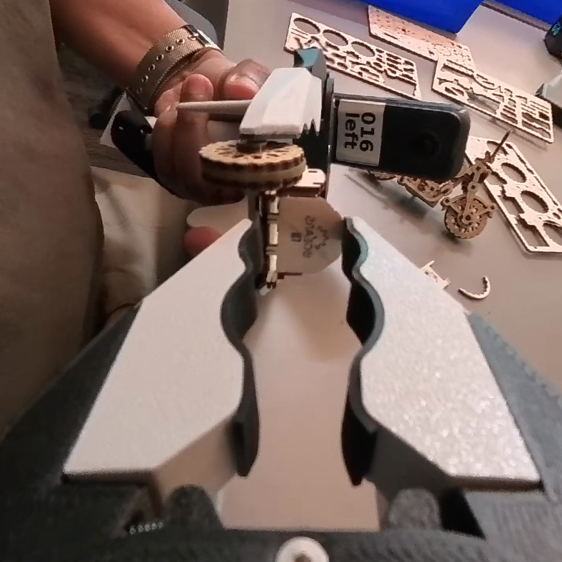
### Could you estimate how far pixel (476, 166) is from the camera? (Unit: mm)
356 mm.

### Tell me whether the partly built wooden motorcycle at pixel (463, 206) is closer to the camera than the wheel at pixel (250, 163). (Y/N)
N.

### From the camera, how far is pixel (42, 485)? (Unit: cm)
6.5 cm.

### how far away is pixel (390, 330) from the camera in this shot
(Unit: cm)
8.8 cm.

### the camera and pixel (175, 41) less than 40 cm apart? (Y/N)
Y.

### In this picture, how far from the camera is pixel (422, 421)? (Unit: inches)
2.8 in.

